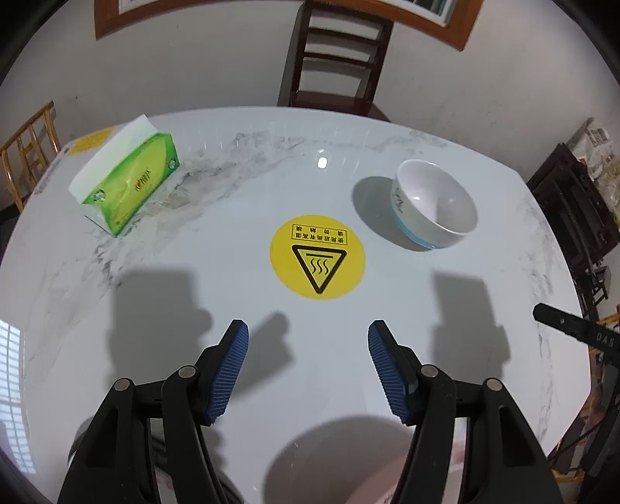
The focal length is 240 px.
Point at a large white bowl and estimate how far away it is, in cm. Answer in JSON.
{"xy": [436, 212], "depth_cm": 28.9}
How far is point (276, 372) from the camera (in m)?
0.180
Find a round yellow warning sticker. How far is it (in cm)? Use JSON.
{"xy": [317, 256], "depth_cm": 23.8}
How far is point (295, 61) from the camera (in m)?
0.631
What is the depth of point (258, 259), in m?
0.227
